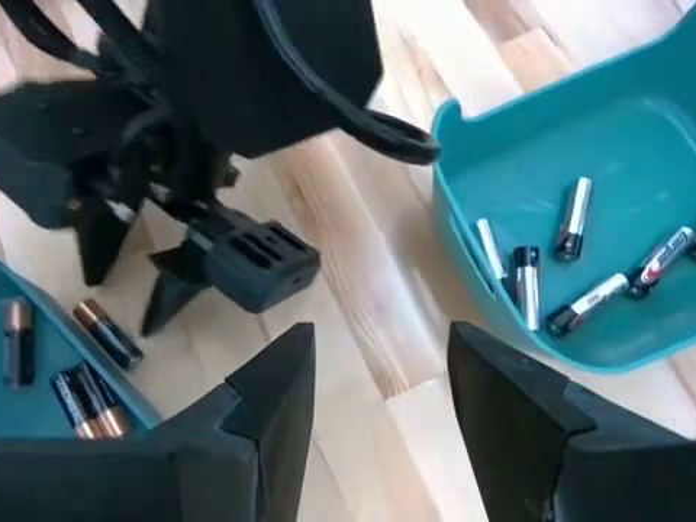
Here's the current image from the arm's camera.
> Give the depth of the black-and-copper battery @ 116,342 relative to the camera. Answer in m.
0.271 m.
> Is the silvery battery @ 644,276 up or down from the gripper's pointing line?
Down.
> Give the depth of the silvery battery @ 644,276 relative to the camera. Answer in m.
0.267 m.
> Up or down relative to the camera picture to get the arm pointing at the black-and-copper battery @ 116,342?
Down.
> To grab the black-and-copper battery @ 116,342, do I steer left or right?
Left.
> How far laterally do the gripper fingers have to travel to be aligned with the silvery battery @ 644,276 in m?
Right: 0.167 m.
